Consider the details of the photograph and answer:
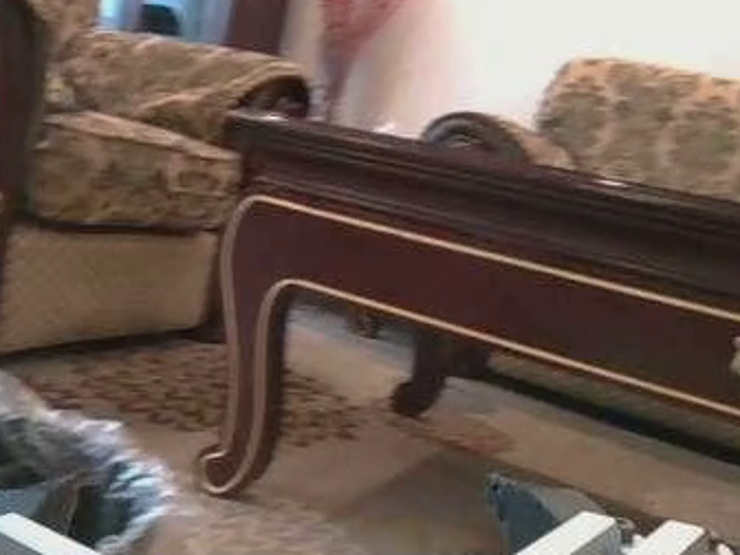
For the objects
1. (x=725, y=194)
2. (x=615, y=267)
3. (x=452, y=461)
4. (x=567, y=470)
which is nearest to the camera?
(x=615, y=267)

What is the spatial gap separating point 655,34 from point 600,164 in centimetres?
59.2

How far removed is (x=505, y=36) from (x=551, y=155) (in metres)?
0.820

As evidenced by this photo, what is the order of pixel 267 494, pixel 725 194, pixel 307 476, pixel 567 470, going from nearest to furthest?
pixel 267 494
pixel 307 476
pixel 567 470
pixel 725 194

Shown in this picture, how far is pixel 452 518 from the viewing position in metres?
1.293

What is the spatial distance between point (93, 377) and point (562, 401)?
118.1 cm

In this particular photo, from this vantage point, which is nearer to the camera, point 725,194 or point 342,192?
point 342,192

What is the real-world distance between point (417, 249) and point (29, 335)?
0.764 metres

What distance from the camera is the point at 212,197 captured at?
5.572ft

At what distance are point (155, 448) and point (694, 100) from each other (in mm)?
2030

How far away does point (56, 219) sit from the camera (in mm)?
1386

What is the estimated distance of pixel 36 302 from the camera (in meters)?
1.419

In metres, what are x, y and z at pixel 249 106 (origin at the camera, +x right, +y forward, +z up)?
(-0.259, 1.837, 0.366)

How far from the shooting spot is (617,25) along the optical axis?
302.4 centimetres

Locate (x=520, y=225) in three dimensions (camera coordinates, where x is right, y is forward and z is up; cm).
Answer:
(16.1, 97.8, 5.6)

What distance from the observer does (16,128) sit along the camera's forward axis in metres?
1.261

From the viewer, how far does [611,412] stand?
2.143m

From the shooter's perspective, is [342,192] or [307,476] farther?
[307,476]

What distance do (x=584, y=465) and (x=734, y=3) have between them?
1.828 metres

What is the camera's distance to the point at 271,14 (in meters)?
3.389

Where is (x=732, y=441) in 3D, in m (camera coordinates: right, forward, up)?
(0.790, 2.025, -0.364)

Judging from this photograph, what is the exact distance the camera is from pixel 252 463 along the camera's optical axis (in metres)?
1.136

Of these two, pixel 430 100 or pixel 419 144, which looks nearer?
pixel 419 144
